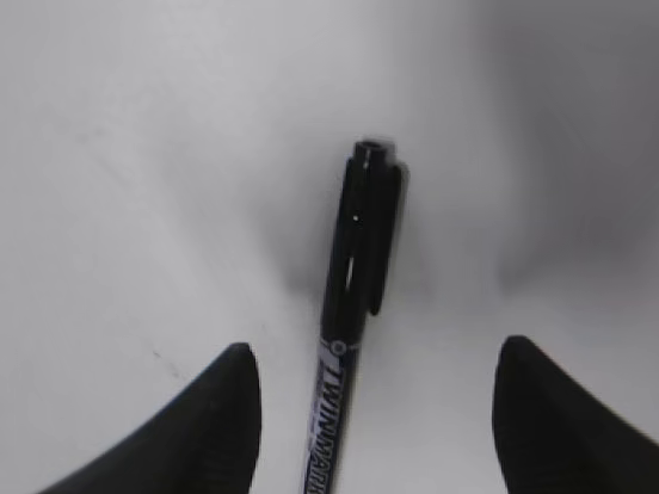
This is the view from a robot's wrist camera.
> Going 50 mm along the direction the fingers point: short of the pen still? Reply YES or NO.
NO.
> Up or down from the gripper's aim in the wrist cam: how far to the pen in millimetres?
Up: 23 mm.
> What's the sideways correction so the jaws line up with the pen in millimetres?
Left: 3 mm.
